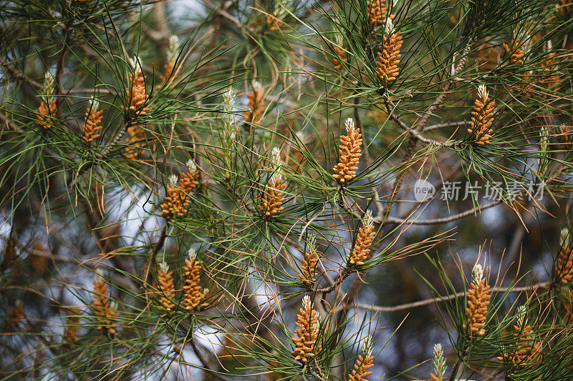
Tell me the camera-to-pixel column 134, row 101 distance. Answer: Its depth is about 50.6 cm.
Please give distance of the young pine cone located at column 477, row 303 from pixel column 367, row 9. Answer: ~24.4 cm
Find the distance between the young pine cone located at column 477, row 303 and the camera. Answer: About 47.8 cm from the camera.
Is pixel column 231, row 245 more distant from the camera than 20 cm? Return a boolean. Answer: True
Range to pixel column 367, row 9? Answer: About 49.9 cm.
